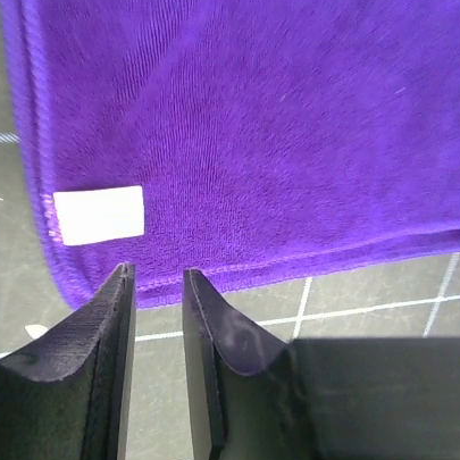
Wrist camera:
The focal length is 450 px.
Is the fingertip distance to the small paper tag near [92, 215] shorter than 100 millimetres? yes
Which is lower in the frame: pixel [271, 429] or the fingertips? pixel [271, 429]
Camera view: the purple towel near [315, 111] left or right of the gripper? right
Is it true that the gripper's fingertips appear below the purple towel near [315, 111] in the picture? yes
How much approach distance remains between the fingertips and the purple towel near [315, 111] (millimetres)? approx. 95 millimetres
